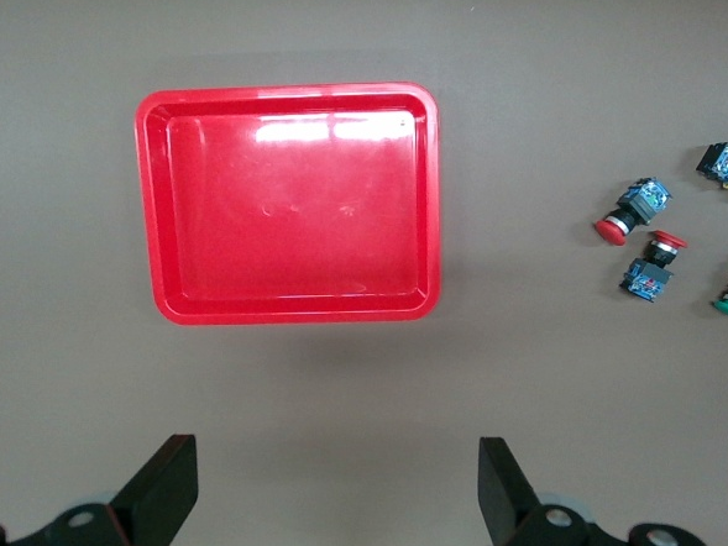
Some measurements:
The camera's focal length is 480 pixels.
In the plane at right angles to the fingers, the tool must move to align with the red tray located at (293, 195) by 7.9 centimeters left and 10.9 centimeters up.
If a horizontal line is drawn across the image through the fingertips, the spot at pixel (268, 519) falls below it.
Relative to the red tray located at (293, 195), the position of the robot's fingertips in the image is lower.
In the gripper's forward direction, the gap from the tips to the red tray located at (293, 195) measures 40.5 centimeters.
